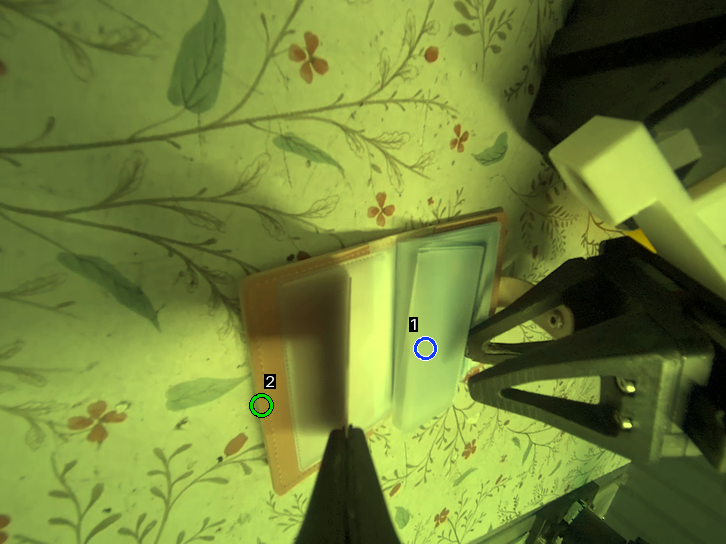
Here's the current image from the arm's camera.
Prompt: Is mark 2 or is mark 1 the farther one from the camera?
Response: mark 1

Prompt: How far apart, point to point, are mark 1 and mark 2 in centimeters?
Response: 8.9

